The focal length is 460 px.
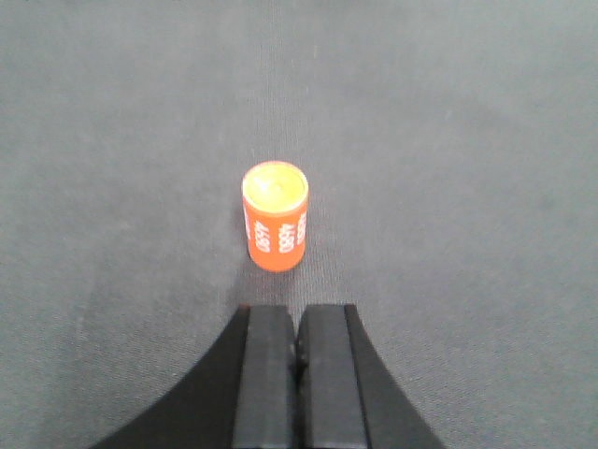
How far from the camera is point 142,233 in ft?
1.254

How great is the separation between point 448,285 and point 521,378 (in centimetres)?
7.6

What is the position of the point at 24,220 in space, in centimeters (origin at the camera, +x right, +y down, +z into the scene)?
(-22.2, 1.3, 39.4)

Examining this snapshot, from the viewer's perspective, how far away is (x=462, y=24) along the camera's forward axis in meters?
0.572

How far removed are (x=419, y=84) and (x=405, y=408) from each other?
18.44 inches

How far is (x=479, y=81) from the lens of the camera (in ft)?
1.647

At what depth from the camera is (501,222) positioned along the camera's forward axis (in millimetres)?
386

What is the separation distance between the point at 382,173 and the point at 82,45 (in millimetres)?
393

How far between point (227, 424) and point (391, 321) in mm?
278

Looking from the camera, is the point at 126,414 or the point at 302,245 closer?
the point at 126,414

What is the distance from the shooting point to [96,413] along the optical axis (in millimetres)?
297

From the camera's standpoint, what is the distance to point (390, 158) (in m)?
0.434

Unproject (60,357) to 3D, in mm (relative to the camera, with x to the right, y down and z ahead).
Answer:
(-156, 105, 321)

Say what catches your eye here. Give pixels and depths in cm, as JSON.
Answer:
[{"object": "upright orange cylinder", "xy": [275, 215], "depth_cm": 30.3}]

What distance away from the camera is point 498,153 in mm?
435

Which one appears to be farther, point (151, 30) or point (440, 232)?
point (151, 30)

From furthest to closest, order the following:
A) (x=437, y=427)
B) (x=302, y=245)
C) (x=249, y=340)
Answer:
(x=302, y=245) → (x=437, y=427) → (x=249, y=340)

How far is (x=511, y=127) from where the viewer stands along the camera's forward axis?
1.500 ft
